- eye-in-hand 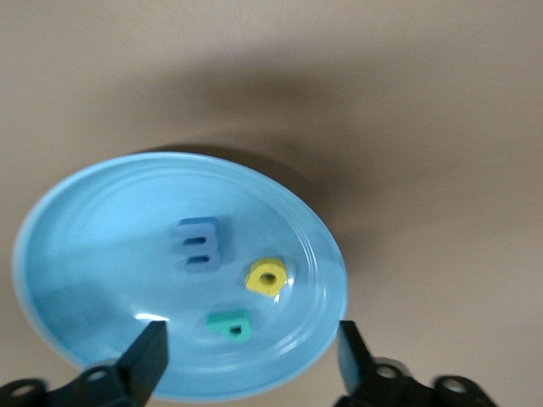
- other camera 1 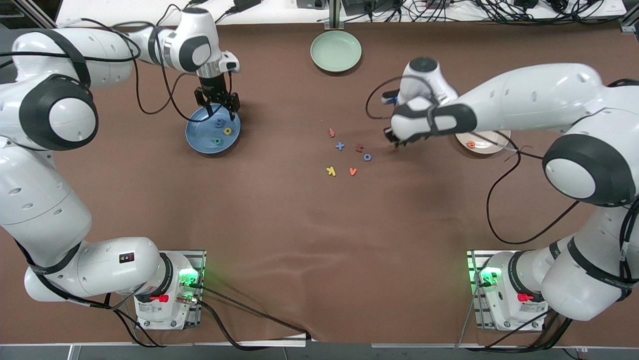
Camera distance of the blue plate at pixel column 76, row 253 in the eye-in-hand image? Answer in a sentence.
The blue plate at pixel column 76, row 253 in the eye-in-hand image sits 0.198 m from the camera.
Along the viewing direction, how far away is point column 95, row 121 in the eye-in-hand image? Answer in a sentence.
The depth of point column 95, row 121 in the eye-in-hand image is 0.172 m.
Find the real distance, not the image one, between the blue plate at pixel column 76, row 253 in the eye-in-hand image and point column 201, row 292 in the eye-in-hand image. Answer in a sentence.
A straight line from the blue plate at pixel column 76, row 253 in the eye-in-hand image to point column 201, row 292 in the eye-in-hand image would be 0.080 m long.
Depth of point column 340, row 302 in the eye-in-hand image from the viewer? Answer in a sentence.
Point column 340, row 302 in the eye-in-hand image is at a depth of 0.202 m.
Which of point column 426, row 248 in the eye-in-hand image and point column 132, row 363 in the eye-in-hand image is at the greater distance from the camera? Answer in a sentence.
Of point column 426, row 248 in the eye-in-hand image and point column 132, row 363 in the eye-in-hand image, the more distant from the viewpoint is point column 426, row 248 in the eye-in-hand image.
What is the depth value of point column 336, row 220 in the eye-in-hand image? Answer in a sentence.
Point column 336, row 220 in the eye-in-hand image sits 0.207 m from the camera.
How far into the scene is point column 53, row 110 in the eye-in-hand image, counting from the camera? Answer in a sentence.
The distance between the lens and point column 53, row 110 in the eye-in-hand image is 0.169 m.
